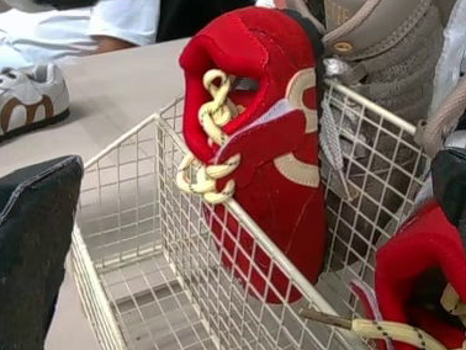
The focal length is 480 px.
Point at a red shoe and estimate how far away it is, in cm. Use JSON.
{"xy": [250, 138], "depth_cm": 21.2}
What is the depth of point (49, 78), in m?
0.538
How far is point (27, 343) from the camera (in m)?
0.073
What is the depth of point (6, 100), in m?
0.515
